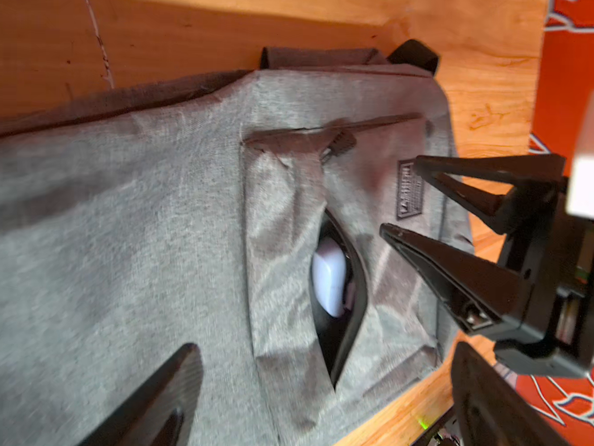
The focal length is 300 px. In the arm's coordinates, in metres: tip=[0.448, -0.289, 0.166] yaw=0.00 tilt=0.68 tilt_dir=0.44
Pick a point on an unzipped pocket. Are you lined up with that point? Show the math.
Unzipped pocket: at (345, 323)
Going straight down, the gripper lands at: (216, 254)
Offset right in the image ≈ 0.085 m
Offset up in the image ≈ -0.067 m
Image right, in the arm's axes = (cos(yaw), sin(yaw)) = (cos(0.00), sin(0.00)) = (1.000, 0.000)
Image up, in the arm's axes = (-sin(yaw), cos(yaw)) = (0.000, 1.000)
Move = offset right × image right + offset up × image up = 0.085 × (1.000, 0.000) + (-0.067) × (0.000, 1.000) = (0.085, -0.067) m
New position = tip + move = (0.448, -0.289) + (0.085, -0.067) = (0.533, -0.356) m
Length of the move = √(0.085² + (-0.067)²) = 0.108 m
Lined up (within 0.02 m)? 0.108 ≥ 0.02, so no
